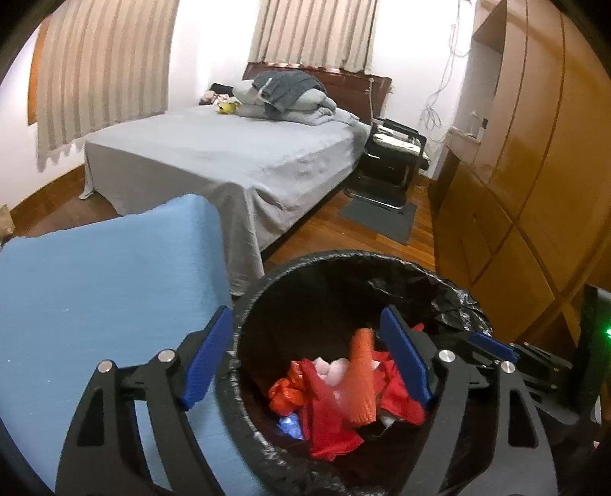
1. what is distance of the surface at (x=374, y=306) to the camera
about 353 mm
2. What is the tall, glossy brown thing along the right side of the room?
A wooden cabinet or wardrobe
3. Work out which of the lined trash bin @ (x=305, y=263) and the surface at (x=236, y=255) is closer to the camera.
the lined trash bin @ (x=305, y=263)
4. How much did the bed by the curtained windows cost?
Can't tell from the photo.
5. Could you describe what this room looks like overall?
It is a bedroom with a wooden floor, striped curtains and a bed covered with a plain grey sheet, with bedding piled at its head. A blue-covered surface and a round container lined with black plastic are in the foreground, and tall brown wooden cabinets stand on the right. Parts of a robot gripper show at the bottom edge of the view.
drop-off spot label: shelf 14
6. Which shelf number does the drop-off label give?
The label gives shelf 14.
7. distance camera the surface at (x=328, y=105)
about 1597 mm
